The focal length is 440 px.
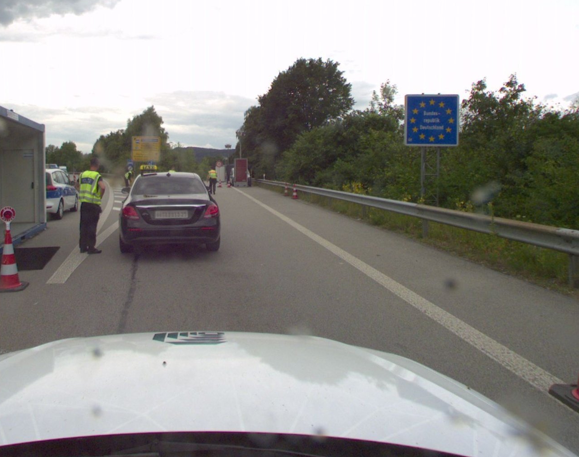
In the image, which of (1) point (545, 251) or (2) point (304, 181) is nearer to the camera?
(1) point (545, 251)

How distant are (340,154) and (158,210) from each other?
1880 cm

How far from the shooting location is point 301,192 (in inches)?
945

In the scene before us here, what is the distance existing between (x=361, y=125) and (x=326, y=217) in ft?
39.0

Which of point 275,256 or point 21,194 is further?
point 21,194

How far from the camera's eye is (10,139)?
10191 millimetres

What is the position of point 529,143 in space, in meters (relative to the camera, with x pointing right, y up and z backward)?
(6.21, 2.38, -13.51)

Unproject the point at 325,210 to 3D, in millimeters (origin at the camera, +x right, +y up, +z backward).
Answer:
(1161, 695, -16851)

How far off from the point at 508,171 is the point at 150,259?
12.8 meters

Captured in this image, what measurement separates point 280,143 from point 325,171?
1904 cm

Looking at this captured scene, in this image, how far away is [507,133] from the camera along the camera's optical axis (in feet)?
44.8

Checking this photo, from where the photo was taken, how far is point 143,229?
270 inches

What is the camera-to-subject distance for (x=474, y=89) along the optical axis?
15041mm

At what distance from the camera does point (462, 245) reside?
30.9ft

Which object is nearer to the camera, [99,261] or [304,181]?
[99,261]

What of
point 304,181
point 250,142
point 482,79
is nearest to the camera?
point 482,79

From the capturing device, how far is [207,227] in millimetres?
7124

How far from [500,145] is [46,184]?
12366 millimetres

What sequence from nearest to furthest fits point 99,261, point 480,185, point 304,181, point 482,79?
point 99,261, point 480,185, point 482,79, point 304,181

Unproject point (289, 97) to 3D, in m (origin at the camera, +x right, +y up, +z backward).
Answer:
(-0.15, 12.23, -41.42)

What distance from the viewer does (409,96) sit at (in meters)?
13.7

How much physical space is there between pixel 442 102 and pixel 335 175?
10676 millimetres

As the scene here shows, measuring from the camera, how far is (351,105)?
4269cm
